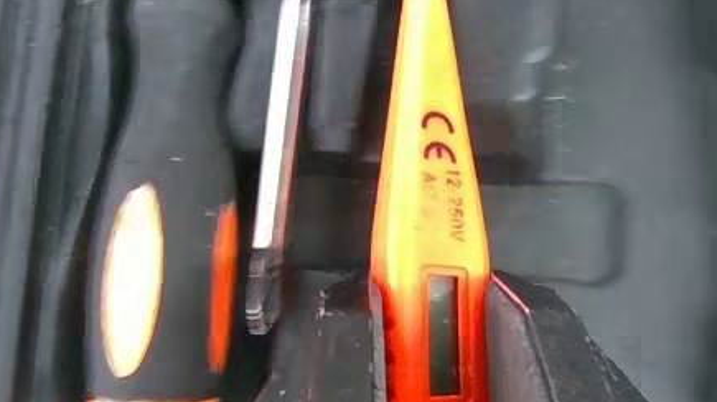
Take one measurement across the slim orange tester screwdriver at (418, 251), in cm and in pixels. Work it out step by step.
True span ~ 1.7 cm
Edges: (372, 253), (489, 249)
Apparent span = sqrt((489 - 372)**2 + (253 - 249)**2) = 117 px
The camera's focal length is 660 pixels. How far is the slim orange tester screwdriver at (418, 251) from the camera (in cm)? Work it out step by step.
Distance = focal length * true span / apparent span = 660 * 1.7 / 117 = 9.6 cm
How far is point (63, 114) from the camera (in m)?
0.11
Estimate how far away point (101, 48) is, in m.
0.12
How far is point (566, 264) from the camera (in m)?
0.12
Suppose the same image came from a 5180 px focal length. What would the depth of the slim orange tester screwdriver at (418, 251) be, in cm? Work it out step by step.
Distance = focal length * true span / apparent span = 5180 * 1.7 / 117 = 75.3 cm
